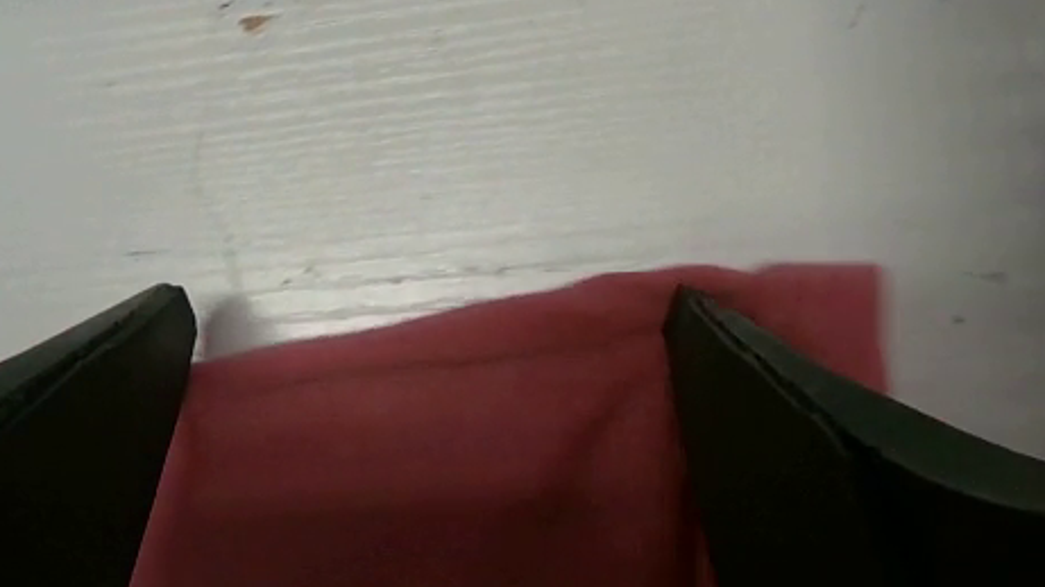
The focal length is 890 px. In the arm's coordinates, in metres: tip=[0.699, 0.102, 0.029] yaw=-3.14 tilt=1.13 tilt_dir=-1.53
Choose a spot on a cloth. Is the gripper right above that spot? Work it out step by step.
Cloth: pixel (422, 533)
Spot straight below the gripper: (431, 315)
Offset right in the picture ≈ 0.000 m
Offset up in the picture ≈ -0.036 m
Picture right, in the arm's axes = (cos(yaw), sin(yaw)) = (cos(-3.14), sin(-3.14)) = (-1.000, -0.002)
Picture up, in the arm's axes = (-sin(yaw), cos(yaw)) = (0.002, -1.000)
Move = offset right × picture right + offset up × picture up = 0.000 × (-1.000, -0.002) + (-0.036) × (0.002, -1.000) = (0.000, 0.036) m
Target = tip + move = (0.699, 0.102) + (0.000, 0.036) = (0.699, 0.138) m
Distance to move = √(0.000² + 0.036²) = 0.036 m
Lined up (within 0.02 m)? 0.036 ≥ 0.02, so no
